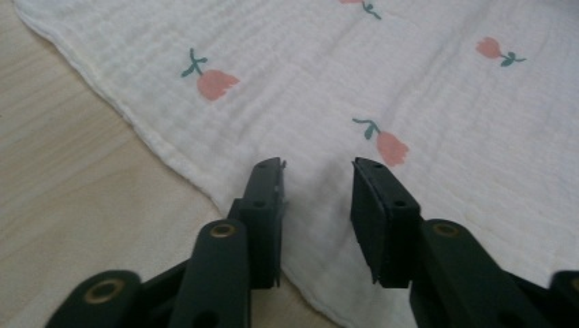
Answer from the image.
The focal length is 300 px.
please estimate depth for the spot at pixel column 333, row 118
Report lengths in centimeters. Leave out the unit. 13.4
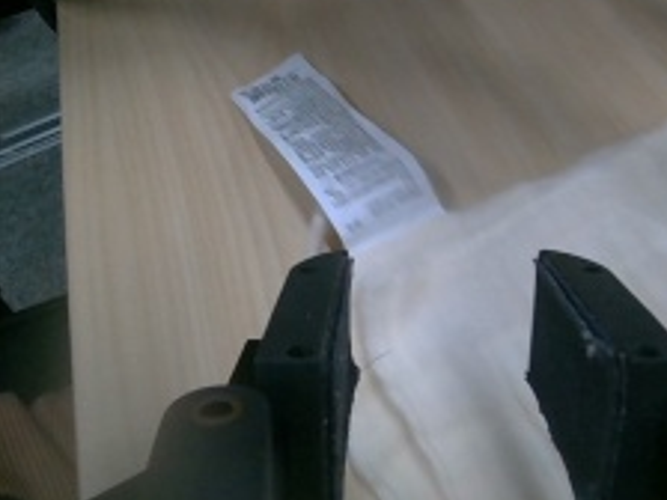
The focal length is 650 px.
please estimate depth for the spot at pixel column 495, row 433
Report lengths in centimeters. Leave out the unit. 14.3
